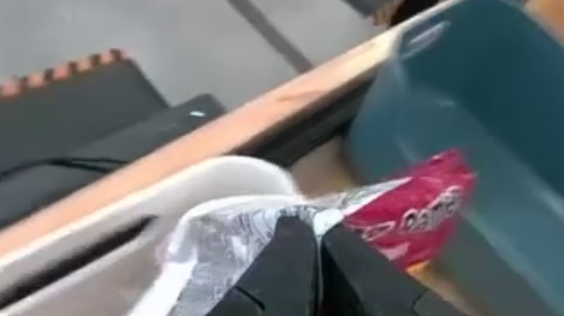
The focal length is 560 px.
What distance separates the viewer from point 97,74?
1351mm

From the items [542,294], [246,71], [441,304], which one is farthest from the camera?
[246,71]

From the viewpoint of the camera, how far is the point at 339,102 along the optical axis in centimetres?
33.0

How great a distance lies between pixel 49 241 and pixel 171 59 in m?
1.362

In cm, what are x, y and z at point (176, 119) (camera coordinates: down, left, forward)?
(-5.3, 14.6, 76.4)

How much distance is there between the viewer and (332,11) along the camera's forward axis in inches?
76.57

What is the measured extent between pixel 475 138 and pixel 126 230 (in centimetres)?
24.9

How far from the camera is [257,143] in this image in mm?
284

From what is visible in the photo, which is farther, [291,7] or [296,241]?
[291,7]

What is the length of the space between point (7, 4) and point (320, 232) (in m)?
1.534

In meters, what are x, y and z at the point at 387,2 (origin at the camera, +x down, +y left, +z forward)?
(-0.587, -0.396, 2.096)

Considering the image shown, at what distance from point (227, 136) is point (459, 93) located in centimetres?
17.9

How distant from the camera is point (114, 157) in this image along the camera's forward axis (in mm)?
681

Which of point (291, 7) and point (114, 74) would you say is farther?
point (291, 7)

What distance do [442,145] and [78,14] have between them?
1343 mm

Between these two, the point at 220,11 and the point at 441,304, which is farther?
the point at 220,11

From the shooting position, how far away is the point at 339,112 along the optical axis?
32.5 cm

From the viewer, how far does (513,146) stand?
14.71 inches

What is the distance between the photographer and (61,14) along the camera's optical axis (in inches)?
56.98

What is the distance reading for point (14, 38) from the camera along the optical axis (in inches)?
52.86

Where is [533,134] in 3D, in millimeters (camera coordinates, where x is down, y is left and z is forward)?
(-15, -162, 362)

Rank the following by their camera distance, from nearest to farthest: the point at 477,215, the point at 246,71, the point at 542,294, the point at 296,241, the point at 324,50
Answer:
the point at 296,241
the point at 542,294
the point at 477,215
the point at 246,71
the point at 324,50

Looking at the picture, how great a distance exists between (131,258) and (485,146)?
0.831 feet
